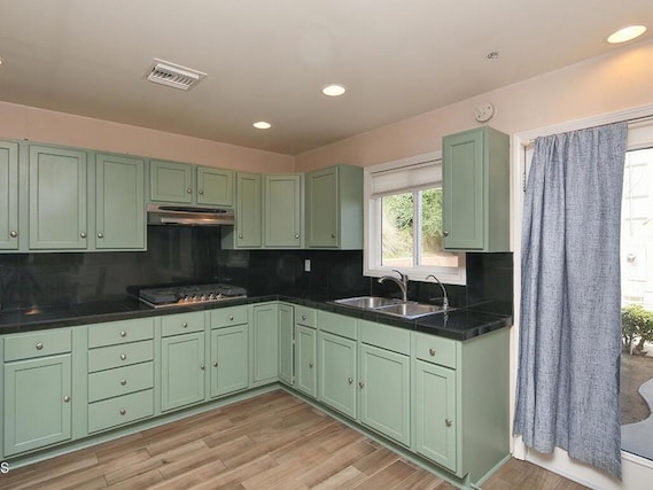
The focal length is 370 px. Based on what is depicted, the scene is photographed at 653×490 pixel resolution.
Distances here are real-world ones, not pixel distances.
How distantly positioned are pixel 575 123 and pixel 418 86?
988mm

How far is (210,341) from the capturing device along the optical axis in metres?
3.15

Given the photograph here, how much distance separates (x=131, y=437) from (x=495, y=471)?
256 cm

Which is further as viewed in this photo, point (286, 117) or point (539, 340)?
point (286, 117)

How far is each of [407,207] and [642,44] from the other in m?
1.79

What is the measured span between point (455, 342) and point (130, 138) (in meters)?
3.19

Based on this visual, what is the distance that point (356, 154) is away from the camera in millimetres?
3663

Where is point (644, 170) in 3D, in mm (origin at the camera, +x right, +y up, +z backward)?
(1789, 419, -2059)

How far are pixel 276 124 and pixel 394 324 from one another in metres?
2.05

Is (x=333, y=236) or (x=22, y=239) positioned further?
(x=333, y=236)

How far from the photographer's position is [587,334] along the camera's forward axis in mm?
2121

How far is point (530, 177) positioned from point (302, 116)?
6.00 feet

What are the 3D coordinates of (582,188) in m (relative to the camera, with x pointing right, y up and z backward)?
(1.50, 0.33, -2.14)

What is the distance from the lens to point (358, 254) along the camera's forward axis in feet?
11.9

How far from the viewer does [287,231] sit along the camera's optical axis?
3.76 metres

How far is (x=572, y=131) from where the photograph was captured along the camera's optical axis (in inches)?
86.6

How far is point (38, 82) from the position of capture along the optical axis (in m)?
2.42

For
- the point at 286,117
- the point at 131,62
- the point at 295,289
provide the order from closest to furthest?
the point at 131,62 < the point at 286,117 < the point at 295,289

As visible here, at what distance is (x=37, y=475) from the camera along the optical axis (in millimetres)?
2273

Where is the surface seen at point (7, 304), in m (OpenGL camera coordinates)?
(-2.39, -0.45, -2.73)

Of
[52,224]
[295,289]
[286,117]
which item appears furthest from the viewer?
[295,289]

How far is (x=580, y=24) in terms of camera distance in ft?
5.94

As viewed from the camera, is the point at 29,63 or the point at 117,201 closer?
the point at 29,63
